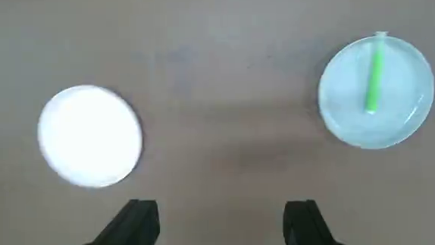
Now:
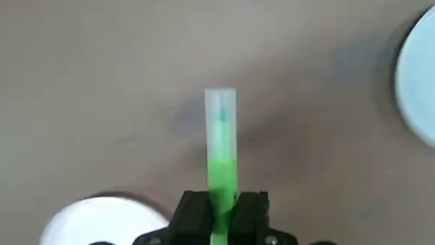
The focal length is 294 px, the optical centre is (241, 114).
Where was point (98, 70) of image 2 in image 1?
[128, 1]
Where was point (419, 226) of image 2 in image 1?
[301, 192]
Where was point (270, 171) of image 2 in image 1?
[215, 114]
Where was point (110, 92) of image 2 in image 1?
[129, 18]
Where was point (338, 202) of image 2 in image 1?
[252, 154]
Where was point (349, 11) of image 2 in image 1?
[305, 27]
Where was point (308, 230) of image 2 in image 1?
[225, 165]
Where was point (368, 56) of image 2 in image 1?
[307, 62]
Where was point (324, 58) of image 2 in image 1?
[278, 51]
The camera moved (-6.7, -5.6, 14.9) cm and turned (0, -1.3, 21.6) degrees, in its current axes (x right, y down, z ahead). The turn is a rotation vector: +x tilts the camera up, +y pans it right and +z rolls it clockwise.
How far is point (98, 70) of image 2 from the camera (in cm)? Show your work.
Same point in image 1: (128, 1)
Lens distortion: small
With the camera's turn undone = (128, 1) rotated by (0, 1.3, -21.6) degrees = (102, 50)
Disparity in y = 50 - 70 = -20 px
Pixels from centre = 50 - 114 = -64 px
Depth = (focal length · move down - pixels from centre · move ahead) / disparity = (294 · (-5.6) - (-64) · 14.9) / (-20) = (-1646.4 - (-953.6)) / (-20) = -692.8 / (-20) = 34.6 cm
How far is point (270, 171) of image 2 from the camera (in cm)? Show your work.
Same point in image 1: (215, 114)
Lens distortion: small
With the camera's turn undone = (215, 114) rotated by (0, 1.3, -21.6) degrees = (223, 122)
Disparity in y = 122 - 171 = -49 px
Pixels from centre = 122 - 114 = 8 px
Depth = (focal length · move down - pixels from centre · move ahead) / disparity = (294 · (-5.6) - 8 · 14.9) / (-49) = (-1646.4 - 119.2) / (-49) = -1765.6 / (-49) = 36.0 cm
